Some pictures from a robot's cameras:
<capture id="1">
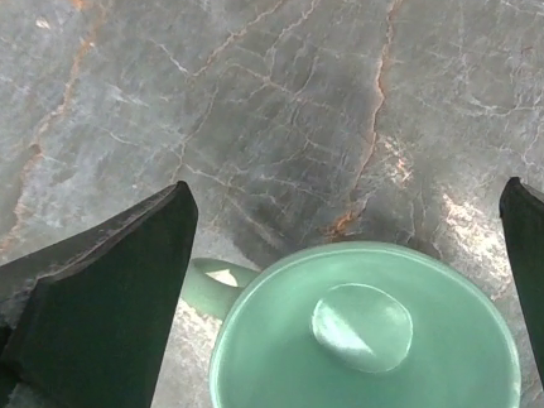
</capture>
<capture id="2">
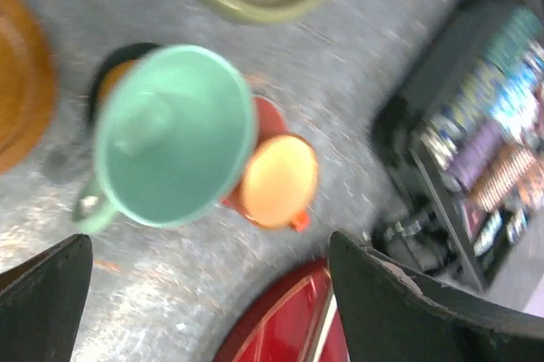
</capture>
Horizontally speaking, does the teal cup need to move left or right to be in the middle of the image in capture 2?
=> right
